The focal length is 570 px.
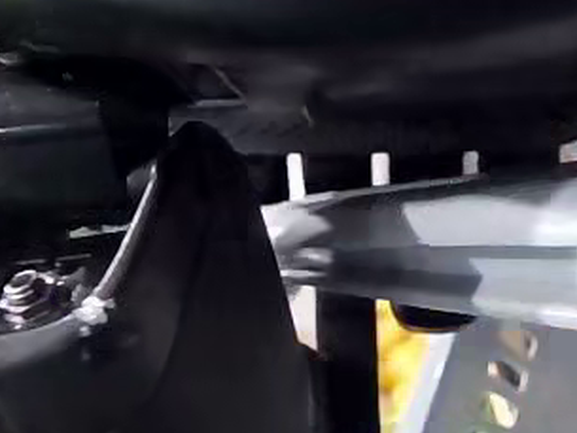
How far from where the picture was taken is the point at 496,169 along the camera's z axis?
83 millimetres

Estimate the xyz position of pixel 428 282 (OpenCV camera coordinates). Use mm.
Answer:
(22, 10, 86)

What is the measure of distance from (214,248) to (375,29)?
31 mm

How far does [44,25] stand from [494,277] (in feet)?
0.205

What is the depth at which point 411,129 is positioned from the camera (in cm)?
7.7

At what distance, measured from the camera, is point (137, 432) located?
0.188ft

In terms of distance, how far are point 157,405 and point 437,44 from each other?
45mm

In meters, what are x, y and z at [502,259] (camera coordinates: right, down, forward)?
(0.030, 0.006, 0.077)

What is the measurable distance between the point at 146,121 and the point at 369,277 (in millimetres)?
45

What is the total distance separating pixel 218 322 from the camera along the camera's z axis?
6.7cm

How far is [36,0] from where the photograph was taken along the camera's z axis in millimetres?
52

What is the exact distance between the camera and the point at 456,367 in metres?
0.197

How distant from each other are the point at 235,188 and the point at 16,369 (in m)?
0.032

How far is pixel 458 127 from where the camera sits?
0.075m

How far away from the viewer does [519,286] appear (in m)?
0.076

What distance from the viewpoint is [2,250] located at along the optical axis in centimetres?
6.8

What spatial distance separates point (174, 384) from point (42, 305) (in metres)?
0.015

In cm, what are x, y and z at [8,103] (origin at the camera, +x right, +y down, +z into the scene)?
(-2.9, -1.2, 6.2)
